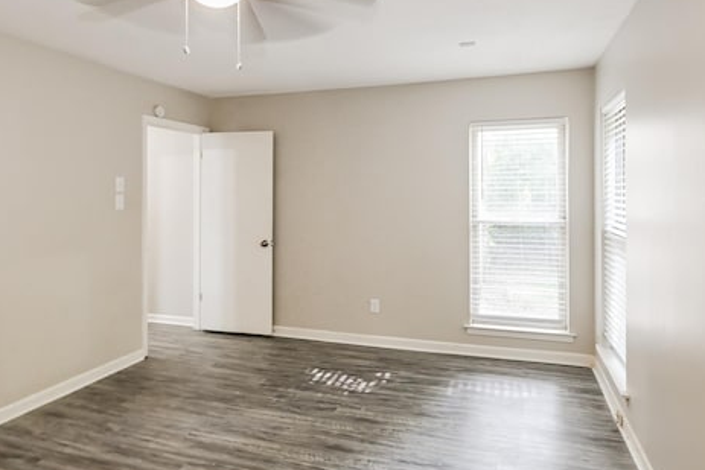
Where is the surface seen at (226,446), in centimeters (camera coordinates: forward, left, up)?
(288, 72, -121)

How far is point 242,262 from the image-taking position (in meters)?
5.20

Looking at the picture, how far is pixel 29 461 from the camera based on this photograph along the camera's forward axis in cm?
272

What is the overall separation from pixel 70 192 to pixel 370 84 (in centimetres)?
266

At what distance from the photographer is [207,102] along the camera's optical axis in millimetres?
5342

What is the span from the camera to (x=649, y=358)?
7.88 ft

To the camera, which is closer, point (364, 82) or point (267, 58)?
point (267, 58)

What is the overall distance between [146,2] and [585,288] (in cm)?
379

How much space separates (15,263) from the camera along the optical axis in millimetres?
3292

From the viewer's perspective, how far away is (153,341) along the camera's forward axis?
16.4ft

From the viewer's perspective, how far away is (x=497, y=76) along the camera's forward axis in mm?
4305

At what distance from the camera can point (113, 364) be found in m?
4.12

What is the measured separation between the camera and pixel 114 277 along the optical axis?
163 inches

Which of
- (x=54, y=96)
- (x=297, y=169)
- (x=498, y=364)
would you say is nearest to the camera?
(x=54, y=96)

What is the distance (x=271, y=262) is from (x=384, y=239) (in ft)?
4.01

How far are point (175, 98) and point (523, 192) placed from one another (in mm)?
3390

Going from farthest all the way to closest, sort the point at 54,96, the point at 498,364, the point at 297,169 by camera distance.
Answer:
the point at 297,169, the point at 498,364, the point at 54,96

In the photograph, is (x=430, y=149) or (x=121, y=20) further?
(x=430, y=149)

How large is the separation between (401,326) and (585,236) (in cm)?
182

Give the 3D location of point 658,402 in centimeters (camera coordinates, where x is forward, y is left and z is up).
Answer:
(225, -140, -76)

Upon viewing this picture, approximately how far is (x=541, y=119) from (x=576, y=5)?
1.55 m

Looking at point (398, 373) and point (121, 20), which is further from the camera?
point (398, 373)

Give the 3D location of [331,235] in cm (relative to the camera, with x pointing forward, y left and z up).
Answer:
(495, 21, 0)
